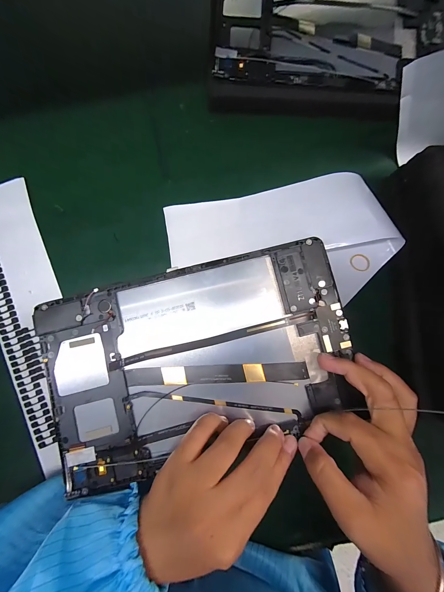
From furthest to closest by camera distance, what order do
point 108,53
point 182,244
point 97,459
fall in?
point 108,53
point 182,244
point 97,459

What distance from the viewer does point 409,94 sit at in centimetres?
19.9

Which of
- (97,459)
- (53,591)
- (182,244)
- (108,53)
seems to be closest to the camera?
(53,591)

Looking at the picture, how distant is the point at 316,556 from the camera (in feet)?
0.726

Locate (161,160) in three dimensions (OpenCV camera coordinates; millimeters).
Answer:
(-69, -154, 270)

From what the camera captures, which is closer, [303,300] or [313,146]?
[303,300]

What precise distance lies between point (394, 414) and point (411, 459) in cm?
2.5

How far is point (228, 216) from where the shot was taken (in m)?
0.256

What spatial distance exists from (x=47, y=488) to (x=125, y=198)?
0.274 m

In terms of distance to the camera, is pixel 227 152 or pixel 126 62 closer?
pixel 227 152

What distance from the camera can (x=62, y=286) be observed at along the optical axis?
9.73 inches

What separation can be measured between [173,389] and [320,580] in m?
0.219

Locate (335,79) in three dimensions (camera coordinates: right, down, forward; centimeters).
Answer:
(12.0, -23.0, 25.2)

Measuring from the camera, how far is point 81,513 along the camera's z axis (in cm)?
16.1

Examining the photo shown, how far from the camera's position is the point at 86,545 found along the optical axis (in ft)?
0.488

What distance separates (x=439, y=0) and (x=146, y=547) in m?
0.567

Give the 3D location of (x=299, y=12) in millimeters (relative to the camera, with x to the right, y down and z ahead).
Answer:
(84, -307, 256)

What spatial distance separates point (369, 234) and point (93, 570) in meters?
0.317

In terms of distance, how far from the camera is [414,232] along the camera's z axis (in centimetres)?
21.5

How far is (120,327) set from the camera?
192 mm

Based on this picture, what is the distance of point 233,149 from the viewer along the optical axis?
265 mm

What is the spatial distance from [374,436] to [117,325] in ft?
0.647
